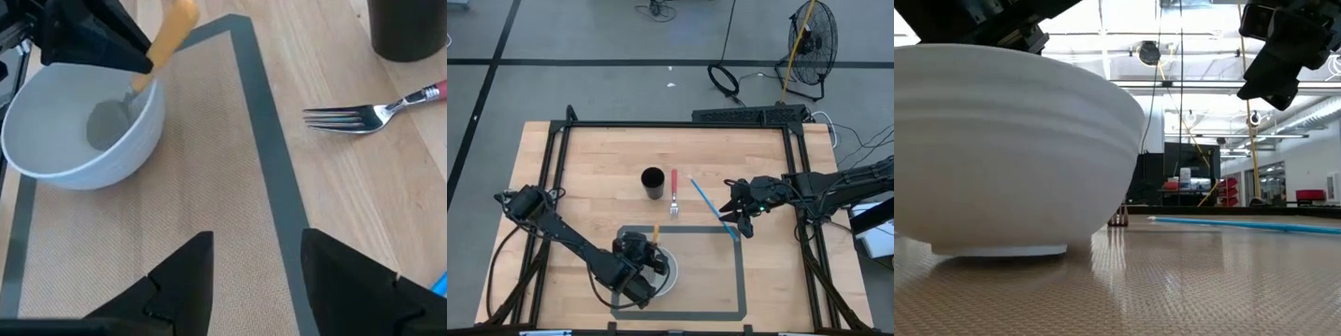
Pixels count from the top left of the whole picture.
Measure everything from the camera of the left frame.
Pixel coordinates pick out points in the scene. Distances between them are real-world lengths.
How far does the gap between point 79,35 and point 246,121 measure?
0.153 m

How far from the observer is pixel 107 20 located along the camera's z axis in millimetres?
275

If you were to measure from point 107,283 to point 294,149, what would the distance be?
19.4cm

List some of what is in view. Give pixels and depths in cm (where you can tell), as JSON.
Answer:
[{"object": "orange handle", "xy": [172, 24]}, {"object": "bowl", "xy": [79, 134], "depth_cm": 38.7}]

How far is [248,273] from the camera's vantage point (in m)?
0.267

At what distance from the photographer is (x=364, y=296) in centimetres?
6.7

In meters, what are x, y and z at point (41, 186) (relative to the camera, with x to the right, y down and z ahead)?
(-0.200, 0.021, 0.396)

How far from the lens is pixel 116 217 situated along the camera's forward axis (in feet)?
1.105

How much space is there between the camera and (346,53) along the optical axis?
0.331m

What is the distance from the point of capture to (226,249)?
0.925 feet

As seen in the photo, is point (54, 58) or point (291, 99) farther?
point (291, 99)

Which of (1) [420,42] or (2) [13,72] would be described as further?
(2) [13,72]

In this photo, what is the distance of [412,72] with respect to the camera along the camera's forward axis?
298 millimetres

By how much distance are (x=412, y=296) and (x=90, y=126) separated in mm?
373

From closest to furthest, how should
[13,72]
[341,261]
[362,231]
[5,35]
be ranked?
[341,261]
[5,35]
[362,231]
[13,72]

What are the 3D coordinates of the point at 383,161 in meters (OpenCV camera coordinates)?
(0.118, -0.004, 0.271)

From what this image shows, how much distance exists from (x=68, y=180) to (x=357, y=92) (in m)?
0.246

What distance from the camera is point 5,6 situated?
216 millimetres
